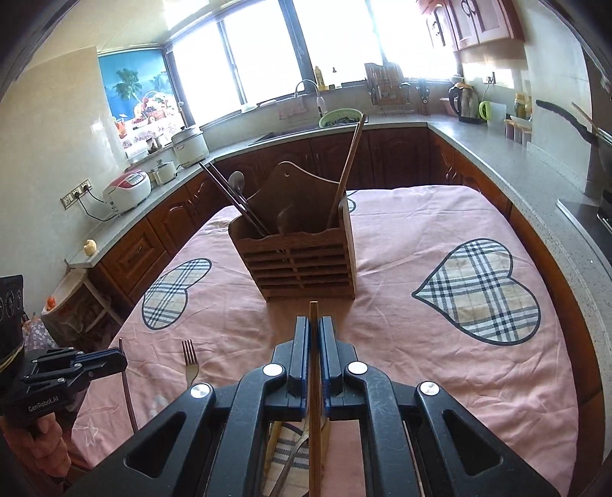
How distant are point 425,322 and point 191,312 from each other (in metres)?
0.355

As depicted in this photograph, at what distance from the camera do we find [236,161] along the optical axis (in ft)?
4.548

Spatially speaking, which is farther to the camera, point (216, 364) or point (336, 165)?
point (336, 165)

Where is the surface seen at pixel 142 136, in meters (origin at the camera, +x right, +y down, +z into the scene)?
(-1.376, -1.027, 1.353)

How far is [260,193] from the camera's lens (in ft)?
0.968

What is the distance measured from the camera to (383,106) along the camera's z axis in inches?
50.10

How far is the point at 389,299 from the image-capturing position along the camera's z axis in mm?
291

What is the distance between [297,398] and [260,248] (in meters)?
0.228

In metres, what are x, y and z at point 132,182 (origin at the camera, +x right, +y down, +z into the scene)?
(-0.965, -0.435, 0.958)

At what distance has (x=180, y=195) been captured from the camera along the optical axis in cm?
115.0

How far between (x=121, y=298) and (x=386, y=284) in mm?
1105

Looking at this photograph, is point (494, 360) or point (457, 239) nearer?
point (494, 360)

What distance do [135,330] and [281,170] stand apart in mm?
393

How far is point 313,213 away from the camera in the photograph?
0.293m

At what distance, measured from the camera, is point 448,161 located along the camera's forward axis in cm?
78.6

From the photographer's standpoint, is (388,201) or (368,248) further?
(388,201)

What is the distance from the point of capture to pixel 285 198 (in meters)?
0.291
